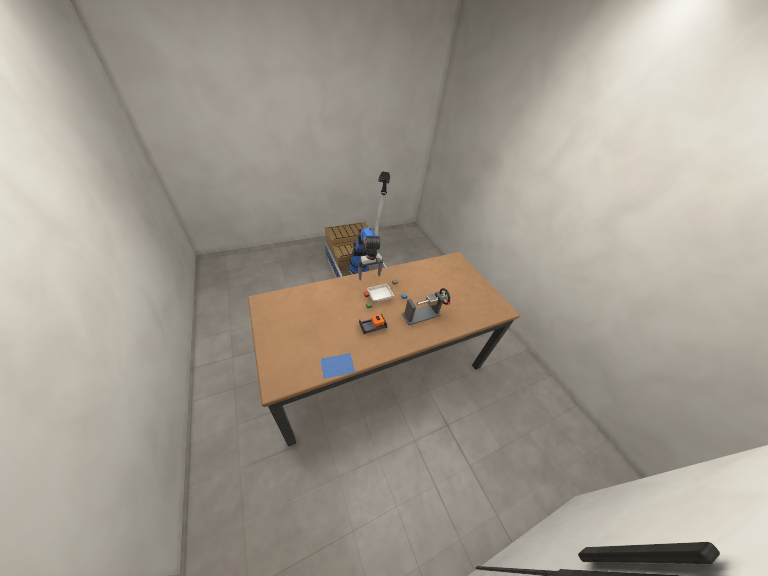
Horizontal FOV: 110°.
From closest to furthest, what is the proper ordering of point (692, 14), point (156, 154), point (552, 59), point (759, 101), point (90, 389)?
point (90, 389), point (759, 101), point (692, 14), point (552, 59), point (156, 154)

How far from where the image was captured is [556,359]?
251.8cm

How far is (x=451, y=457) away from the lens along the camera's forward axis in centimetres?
200.5

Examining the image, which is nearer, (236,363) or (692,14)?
(692,14)

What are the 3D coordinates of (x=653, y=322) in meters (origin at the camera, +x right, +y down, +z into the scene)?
(1.786, 0.229, 1.789)

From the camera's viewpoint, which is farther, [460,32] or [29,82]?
[460,32]

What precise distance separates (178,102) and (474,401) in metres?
3.591

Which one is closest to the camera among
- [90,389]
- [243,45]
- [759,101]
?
[90,389]

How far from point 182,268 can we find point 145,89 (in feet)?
4.892

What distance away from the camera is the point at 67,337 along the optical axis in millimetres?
1105

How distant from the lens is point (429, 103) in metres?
3.141

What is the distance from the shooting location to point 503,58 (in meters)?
2.346

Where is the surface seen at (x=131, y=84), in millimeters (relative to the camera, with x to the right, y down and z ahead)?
(-1980, -1595, 2116)

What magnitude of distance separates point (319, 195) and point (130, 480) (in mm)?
2963

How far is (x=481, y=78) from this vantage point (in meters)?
2.595

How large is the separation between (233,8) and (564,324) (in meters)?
3.688

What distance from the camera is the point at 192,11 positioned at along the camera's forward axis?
1994 millimetres

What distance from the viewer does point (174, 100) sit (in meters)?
2.274

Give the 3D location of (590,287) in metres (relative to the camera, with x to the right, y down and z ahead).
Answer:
(1.609, -0.004, 2.103)

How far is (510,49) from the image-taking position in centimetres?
227.1

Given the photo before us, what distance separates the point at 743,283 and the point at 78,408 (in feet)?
10.332

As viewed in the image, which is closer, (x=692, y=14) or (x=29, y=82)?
(x=29, y=82)

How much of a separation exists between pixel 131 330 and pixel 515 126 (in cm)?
321.6
